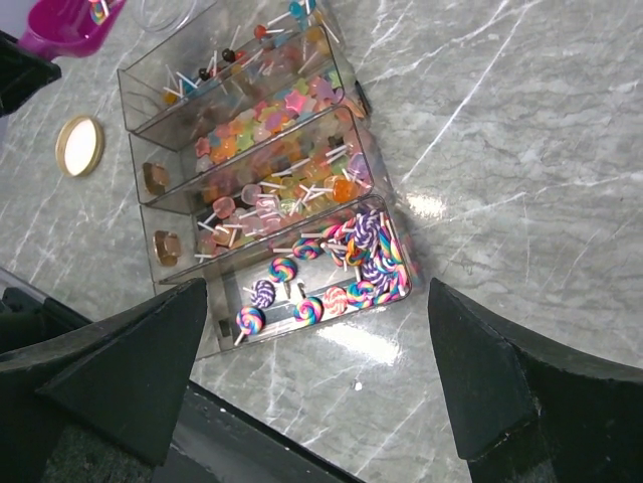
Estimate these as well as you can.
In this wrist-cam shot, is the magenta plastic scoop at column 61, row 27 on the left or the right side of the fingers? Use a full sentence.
Horizontally, the magenta plastic scoop at column 61, row 27 is offset from the gripper to the left.
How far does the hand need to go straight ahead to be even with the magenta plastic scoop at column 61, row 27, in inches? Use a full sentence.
Ignoring sideways offset, the magenta plastic scoop at column 61, row 27 is ahead of the fingertips along the gripper's axis by 12.7 in.
